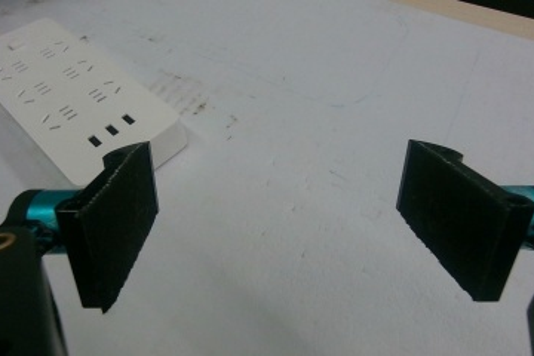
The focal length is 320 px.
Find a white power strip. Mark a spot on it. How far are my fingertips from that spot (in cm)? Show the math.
Where the fingertips would meet: pixel (277, 196), depth ≈ 11.2 cm
White power strip: pixel (82, 107), depth ≈ 24.3 cm
Ahead = object depth − fingertip depth = 24.3 − 11.2 = 13.1 cm
Right of the fingertips ≈ -13.7 cm
Down from the fingertips ≈ -6.0 cm
Total distance = √(ahead² + right² + down²) = √(13.1² + (-13.7)² + (-6.0)²) = 19.9 cm
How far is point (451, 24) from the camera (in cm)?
34.6
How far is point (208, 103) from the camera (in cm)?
28.4
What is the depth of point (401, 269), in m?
0.196
